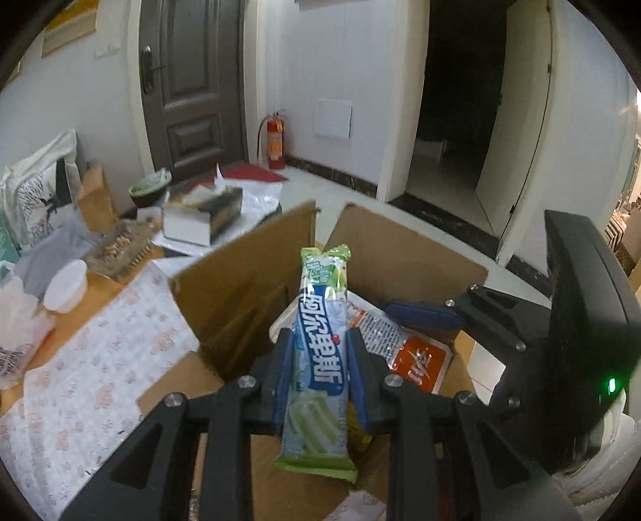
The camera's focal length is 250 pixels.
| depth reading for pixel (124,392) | 21.9 cm |
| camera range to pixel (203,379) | 14.8 cm |
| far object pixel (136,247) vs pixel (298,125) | pixel (298,125) |
